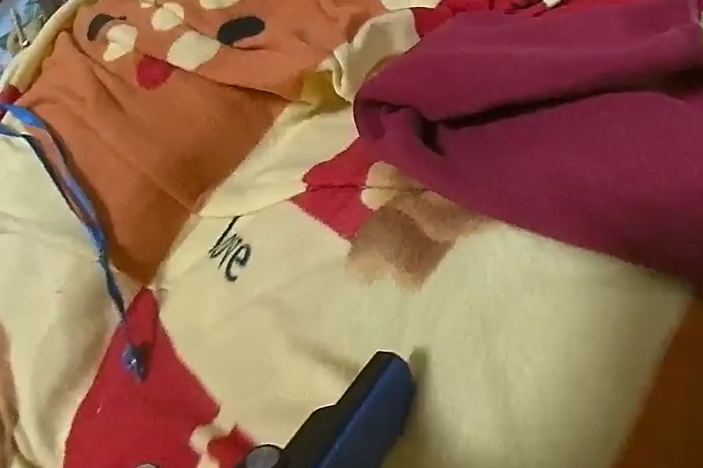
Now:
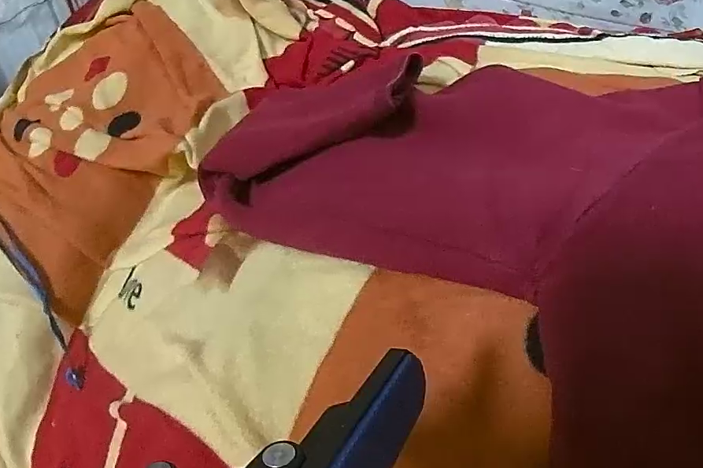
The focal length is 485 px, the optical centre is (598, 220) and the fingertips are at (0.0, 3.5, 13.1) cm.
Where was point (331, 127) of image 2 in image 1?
[608, 68]
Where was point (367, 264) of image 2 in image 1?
[676, 280]
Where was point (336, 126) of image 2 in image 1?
[616, 67]
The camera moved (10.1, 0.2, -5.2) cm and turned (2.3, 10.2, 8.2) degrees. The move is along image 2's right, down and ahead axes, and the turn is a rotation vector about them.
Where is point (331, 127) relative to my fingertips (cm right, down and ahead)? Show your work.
Match in image 1: (608, 68)
Lens distortion: too large to triangulate
Depth by eye ≈ 21.5 cm
Right of the camera ≈ -13.5 cm
Down from the camera ≈ -4.7 cm
From the fingertips = (right, down, depth) − fingertips = (-13.5, -4.7, 21.5) − (0.0, 3.5, 13.1) = (-13.5, -8.2, 8.4) cm
Between the fingers? no
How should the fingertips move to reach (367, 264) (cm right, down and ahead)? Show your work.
Match in image 1: (676, 280)
Lens distortion: too large to triangulate
Depth by eye ≈ 19.1 cm
Right of the camera ≈ -9.9 cm
Down from the camera ≈ 1.9 cm
From the fingertips = (right, down, depth) − fingertips = (-9.9, 1.9, 19.1) − (0.0, 3.5, 13.1) = (-9.9, -1.6, 6.0) cm
Between the fingers? no
